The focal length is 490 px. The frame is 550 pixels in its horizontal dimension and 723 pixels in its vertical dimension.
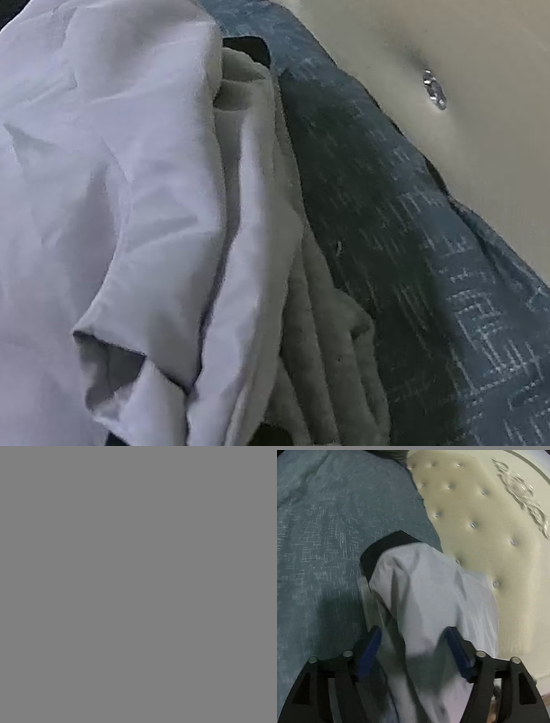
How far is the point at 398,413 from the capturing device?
17.0 cm

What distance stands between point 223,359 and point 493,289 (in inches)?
5.30

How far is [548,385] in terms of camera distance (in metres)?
0.159

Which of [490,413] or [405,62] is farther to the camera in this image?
[405,62]

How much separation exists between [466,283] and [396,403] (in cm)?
5.9

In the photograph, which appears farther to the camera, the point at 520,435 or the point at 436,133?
the point at 436,133

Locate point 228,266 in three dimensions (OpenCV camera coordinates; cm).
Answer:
(-1.2, 1.1, 12.1)

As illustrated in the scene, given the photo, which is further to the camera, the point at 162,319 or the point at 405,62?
the point at 405,62

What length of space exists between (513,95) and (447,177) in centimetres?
9.0

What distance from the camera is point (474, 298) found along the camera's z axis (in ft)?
0.624

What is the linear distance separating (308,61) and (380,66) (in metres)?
0.076

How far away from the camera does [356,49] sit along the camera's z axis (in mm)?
281

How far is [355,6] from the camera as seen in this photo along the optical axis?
24.9 centimetres

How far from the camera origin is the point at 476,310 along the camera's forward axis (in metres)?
0.186

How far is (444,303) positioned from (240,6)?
330mm

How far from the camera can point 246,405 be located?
0.318ft

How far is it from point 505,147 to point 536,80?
44 millimetres

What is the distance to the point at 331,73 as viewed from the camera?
308 millimetres

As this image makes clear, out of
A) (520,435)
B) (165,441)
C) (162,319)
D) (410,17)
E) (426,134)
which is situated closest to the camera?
(165,441)

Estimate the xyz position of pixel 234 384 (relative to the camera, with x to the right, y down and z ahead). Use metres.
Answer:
(-0.008, 0.034, 0.100)

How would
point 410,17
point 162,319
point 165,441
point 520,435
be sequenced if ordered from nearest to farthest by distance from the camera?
1. point 165,441
2. point 162,319
3. point 520,435
4. point 410,17

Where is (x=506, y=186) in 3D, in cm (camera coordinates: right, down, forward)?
(10.1, -1.7, 19.6)

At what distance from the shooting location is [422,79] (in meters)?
0.223
